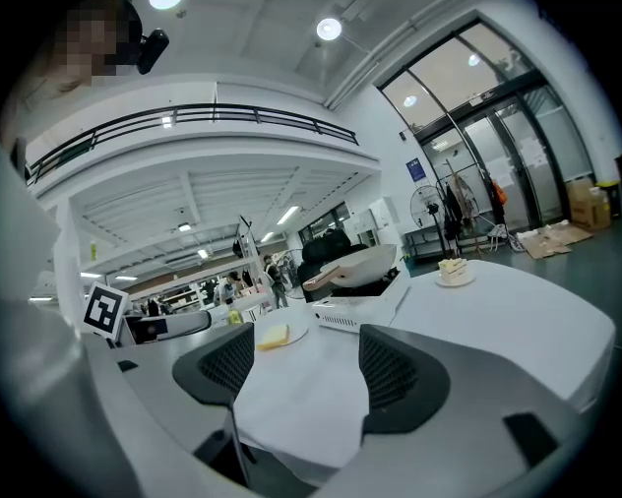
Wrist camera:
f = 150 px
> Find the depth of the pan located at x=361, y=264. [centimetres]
The photo places the pan located at x=361, y=264 at a depth of 41 centimeters.
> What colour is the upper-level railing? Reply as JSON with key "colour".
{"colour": "black"}
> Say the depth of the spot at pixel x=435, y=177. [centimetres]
In this image, the depth of the spot at pixel x=435, y=177 is roughly 236 centimeters.
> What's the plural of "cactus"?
Cacti or cactuses
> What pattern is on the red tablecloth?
The tablecloth is white, not red, and looks plain.
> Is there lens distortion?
Yes, strong fisheye distortion
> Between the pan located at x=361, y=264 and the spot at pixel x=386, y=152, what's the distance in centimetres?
Going straight from the pan located at x=361, y=264 to the spot at pixel x=386, y=152 covers 386 centimeters.
